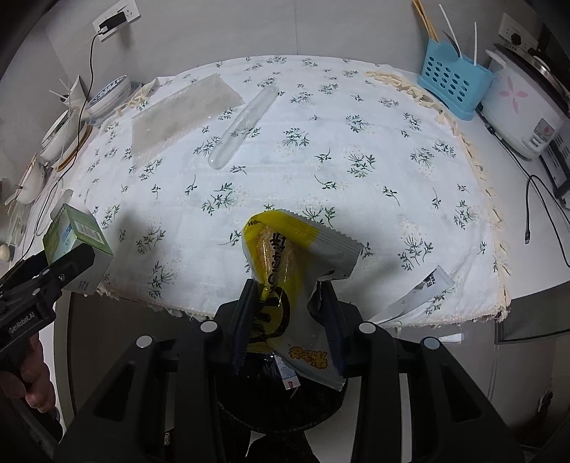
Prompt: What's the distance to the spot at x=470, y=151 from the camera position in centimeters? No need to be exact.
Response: 27

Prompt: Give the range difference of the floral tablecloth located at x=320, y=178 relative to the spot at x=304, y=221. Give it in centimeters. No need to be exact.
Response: 14

